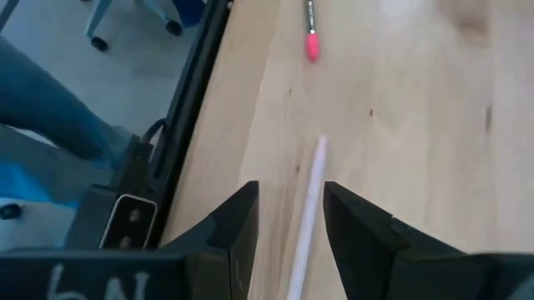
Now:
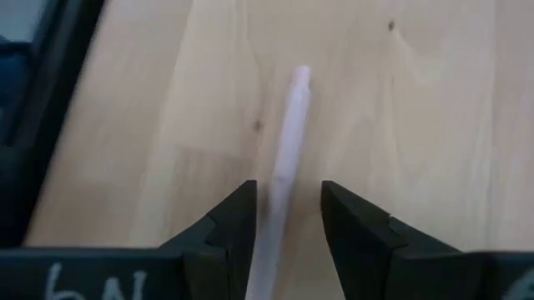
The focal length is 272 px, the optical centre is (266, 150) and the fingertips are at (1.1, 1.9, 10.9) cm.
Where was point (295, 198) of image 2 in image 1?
[318, 210]
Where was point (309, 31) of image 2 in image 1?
[326, 115]
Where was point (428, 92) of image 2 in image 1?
[393, 151]
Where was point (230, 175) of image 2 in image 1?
[282, 197]
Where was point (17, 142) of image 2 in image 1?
[161, 176]
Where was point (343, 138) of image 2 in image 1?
[345, 177]
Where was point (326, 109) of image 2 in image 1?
[336, 160]
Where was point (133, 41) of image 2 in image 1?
[224, 119]
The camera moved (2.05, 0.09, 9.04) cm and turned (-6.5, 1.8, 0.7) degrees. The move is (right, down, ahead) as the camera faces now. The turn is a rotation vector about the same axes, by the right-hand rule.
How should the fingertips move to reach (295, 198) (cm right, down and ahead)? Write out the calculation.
In image 1: (318, 210)
Lens distortion: small
Without the rotation = (318, 210) rotated by (6.5, -1.8, -0.7) degrees = (309, 177)
Parallax in y = 177 - 198 = -21 px
Pixels from centre = 177 - 150 = 27 px
Depth = (focal length · move down - pixels from centre · move ahead) / parallax = (272 · 0.09 - 27 · 9.04) / (-21) = (24.48 - 244.08) / (-21) = -219.6 / (-21) = 10.5 cm
Right of the camera = (x - centre x) · depth / focal length = (295 - 266) · 10.5 / 272 = 1.1 cm
Down from the camera = (y - centre y) · depth / focal length = (198 - 150) · 10.5 / 272 = 1.9 cm
From the fingertips = (right, down, depth) - fingertips = (1.1, 1.9, 10.5) - (1.1, 1.9, 10.9) = (0.0, 0.0, -0.4) cm
If I closed now, would that point be between the fingertips? yes
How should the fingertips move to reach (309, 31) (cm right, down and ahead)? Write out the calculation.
In image 1: (326, 115)
Lens distortion: small
Without the rotation = (326, 115) rotated by (6.5, -1.8, -0.7) degrees = (318, 83)
Parallax in y = 83 - 31 = 52 px
Pixels from centre = 83 - 150 = -67 px
Depth = (focal length · move down - pixels from centre · move ahead) / parallax = (272 · 0.09 - (-67) · 9.04) / 52 = (24.48 - (-605.68)) / 52 = 630.16 / 52 = 12.1 cm
Right of the camera = (x - centre x) · depth / focal length = (309 - 266) · 12.1 / 272 = 1.9 cm
Down from the camera = (y - centre y) · depth / focal length = (31 - 150) · 12.1 / 272 = -5.3 cm
From the fingertips = (right, down, depth) - fingertips = (1.9, -5.3, 12.1) - (1.1, 1.9, 10.9) = (0.8, -7.2, 1.2) cm
If I closed now, would that point be between the fingertips? no
